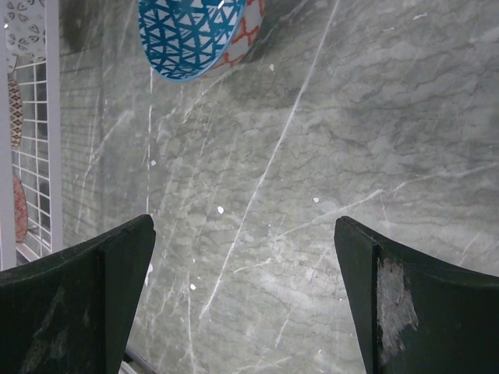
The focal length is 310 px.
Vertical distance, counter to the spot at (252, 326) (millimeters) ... 0
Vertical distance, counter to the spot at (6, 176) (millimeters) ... 102
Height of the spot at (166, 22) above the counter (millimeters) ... 37
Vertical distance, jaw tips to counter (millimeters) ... 88
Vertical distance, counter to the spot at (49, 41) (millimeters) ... 54
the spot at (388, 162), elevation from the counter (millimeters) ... 0
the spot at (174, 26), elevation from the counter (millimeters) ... 31
